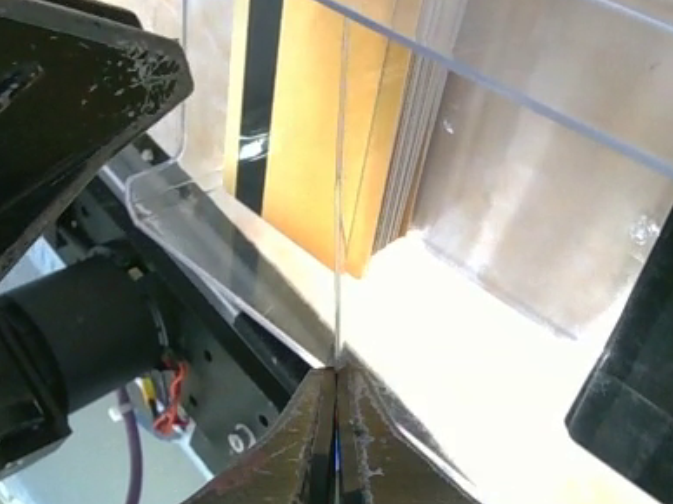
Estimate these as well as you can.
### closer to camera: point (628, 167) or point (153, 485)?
point (628, 167)

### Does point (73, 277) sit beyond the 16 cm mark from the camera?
Yes

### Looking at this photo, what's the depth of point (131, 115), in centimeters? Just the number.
15.5

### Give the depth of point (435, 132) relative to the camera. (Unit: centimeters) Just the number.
21.7

